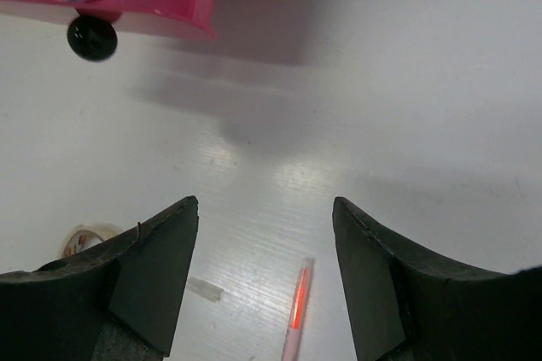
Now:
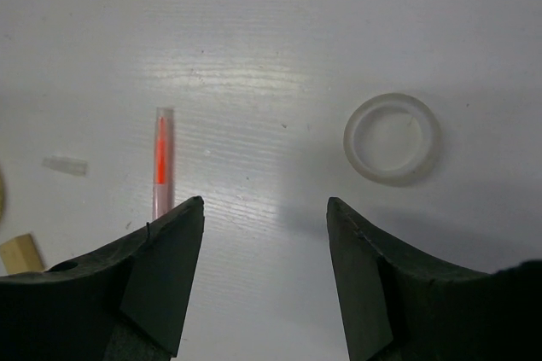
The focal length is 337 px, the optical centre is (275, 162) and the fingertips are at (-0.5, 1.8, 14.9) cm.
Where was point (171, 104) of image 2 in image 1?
[314, 257]
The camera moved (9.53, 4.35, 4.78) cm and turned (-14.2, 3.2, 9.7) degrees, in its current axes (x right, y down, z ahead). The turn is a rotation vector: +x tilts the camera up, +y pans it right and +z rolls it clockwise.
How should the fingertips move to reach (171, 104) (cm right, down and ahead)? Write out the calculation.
Same point in image 1: (314, 257)
Lens distortion: small
Without the rotation = (314, 257) rotated by (14.2, -3.2, -9.7) degrees = (302, 165)
Shift in x = 302 - 171 = 131 px
Pixels from centre = 302 - 275 = 27 px
Depth = (focal length · move right - pixels from centre · move ahead) / shift = (337 · 9.53 - 27 · 4.78) / 131 = (3211.61 - 129.06) / 131 = 3082.55 / 131 = 23.5 cm
Right of the camera = (x - centre x) · depth / focal length = (171 - 275) · 23.5 / 337 = -7.3 cm
Down from the camera = (y - centre y) · depth / focal length = (104 - 162) · 23.5 / 337 = -4.0 cm
Offset = (right, down, depth) - fingertips = (-7.3, -4.0, 23.5) - (-0.5, 1.8, 14.9) = (-6.8, -5.8, 8.6) cm
Between the fingers? no
